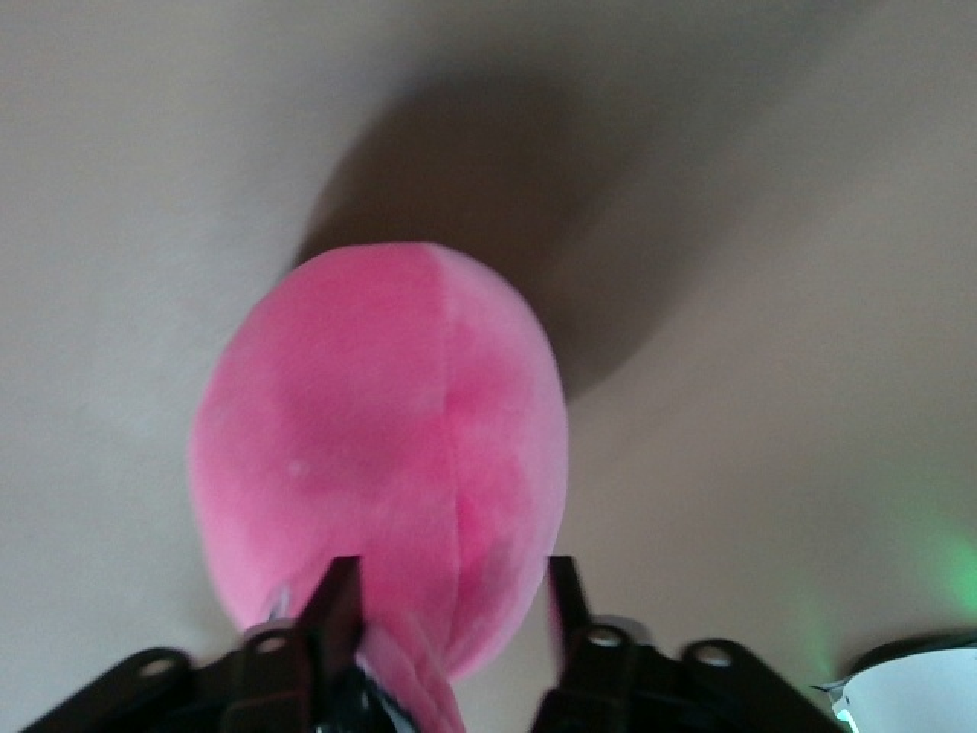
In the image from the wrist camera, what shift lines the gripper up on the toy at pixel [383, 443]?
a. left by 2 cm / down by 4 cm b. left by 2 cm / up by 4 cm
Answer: b. left by 2 cm / up by 4 cm
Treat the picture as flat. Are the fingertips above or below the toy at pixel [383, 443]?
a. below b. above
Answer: a. below
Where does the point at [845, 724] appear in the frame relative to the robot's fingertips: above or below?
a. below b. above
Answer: a. below
